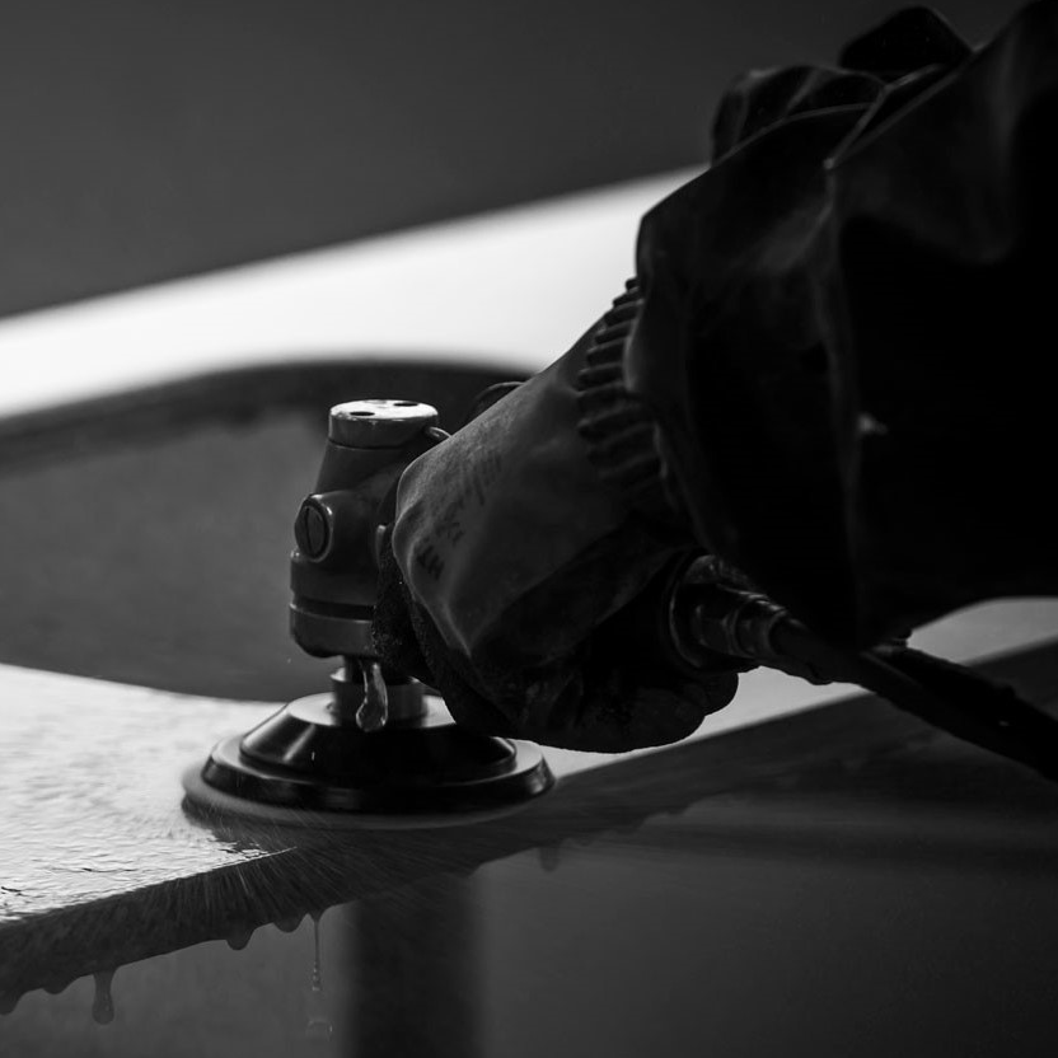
[request] How wide do my fingers need to spread to hold the pneumatic angle grinder seen at (366, 698)?
[reply] 11.3 cm or so.
[request] Is the black rubber glove seen at (542, 572) more than 5.5 cm wide, edge to edge? Return a boolean.
[reply] True
[request] How far off is the black rubber glove seen at (542, 572) from whoever took this picture?
[reply] I'd say 89.9 cm.
[request] I'm curious how long the polishing pad seen at (366, 771) is.
[reply] 11.7 cm, roughly.
